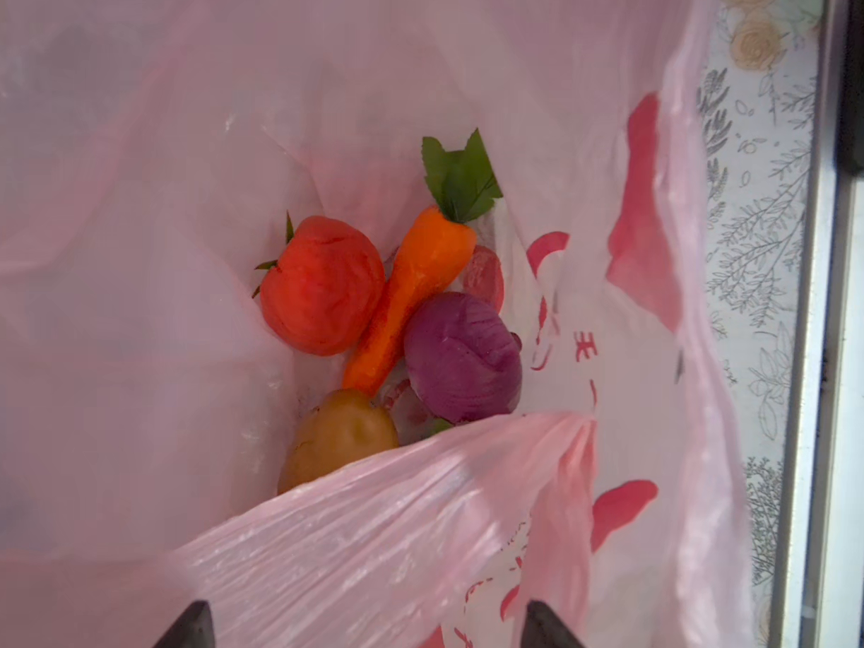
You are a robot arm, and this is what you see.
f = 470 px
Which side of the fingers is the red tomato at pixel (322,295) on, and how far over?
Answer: left: 2.3 centimeters
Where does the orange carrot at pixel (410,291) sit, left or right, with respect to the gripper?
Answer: right
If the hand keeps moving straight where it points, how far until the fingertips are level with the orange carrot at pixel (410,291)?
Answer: 18.4 centimeters
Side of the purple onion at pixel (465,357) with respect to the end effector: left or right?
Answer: right
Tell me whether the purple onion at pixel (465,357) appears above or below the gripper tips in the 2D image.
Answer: above
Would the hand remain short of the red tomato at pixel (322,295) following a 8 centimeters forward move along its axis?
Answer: yes
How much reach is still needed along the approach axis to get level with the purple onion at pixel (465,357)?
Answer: 14.5 centimeters
